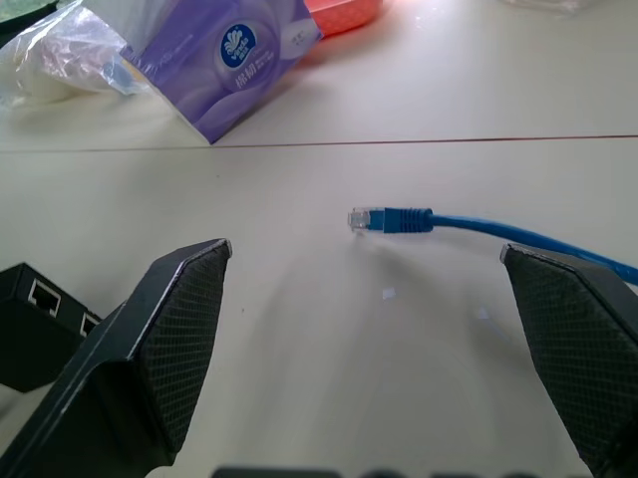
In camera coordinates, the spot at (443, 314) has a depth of 0.13 m.
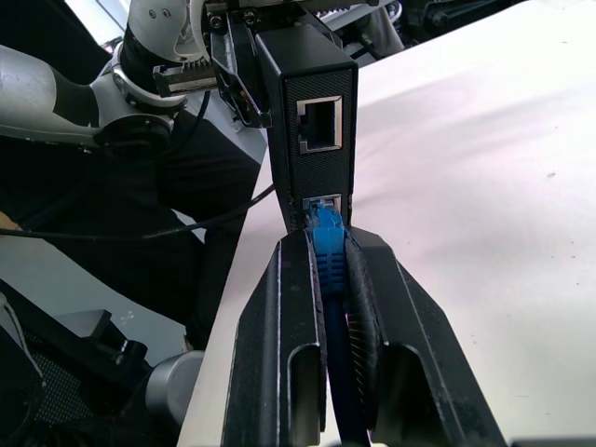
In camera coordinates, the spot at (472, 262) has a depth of 0.22 m.
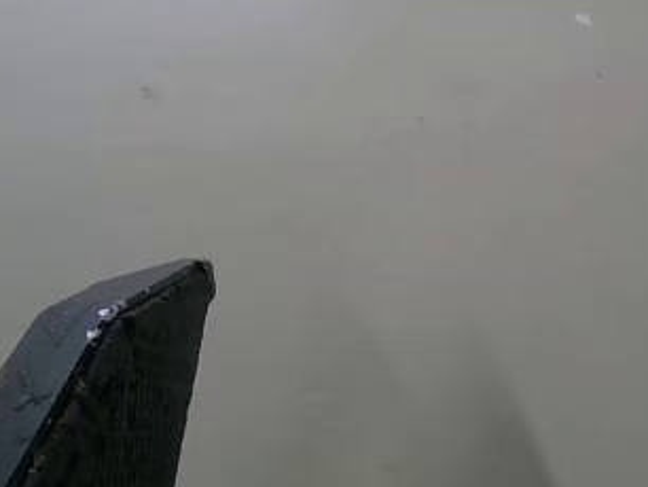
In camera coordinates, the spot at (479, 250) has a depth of 0.17 m.
